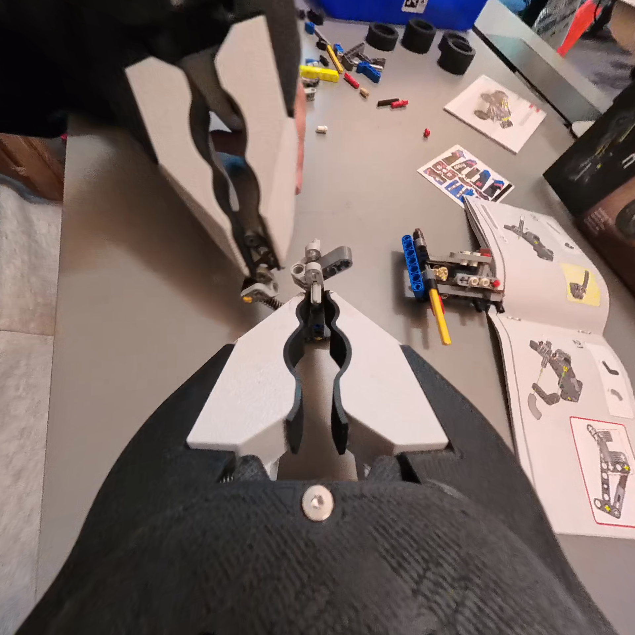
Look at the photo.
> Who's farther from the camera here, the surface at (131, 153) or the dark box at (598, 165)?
Depth comparison of the surface at (131, 153) and the dark box at (598, 165): the farther is the dark box at (598, 165).
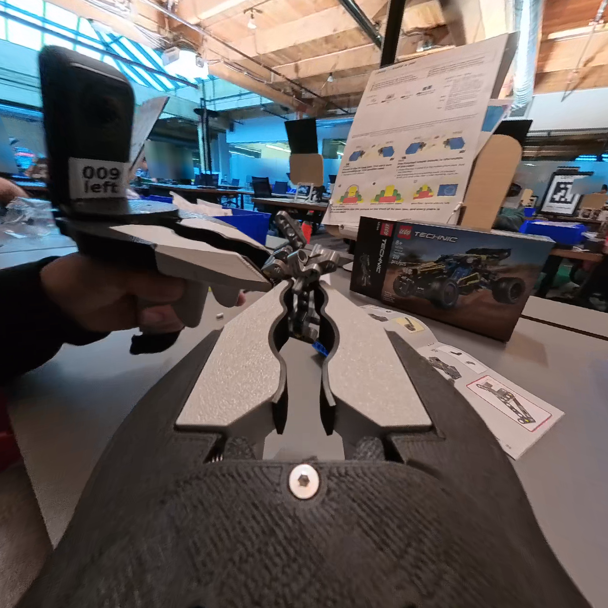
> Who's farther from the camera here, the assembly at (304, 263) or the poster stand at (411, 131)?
Depth comparison of the assembly at (304, 263) and the poster stand at (411, 131): the farther is the poster stand.
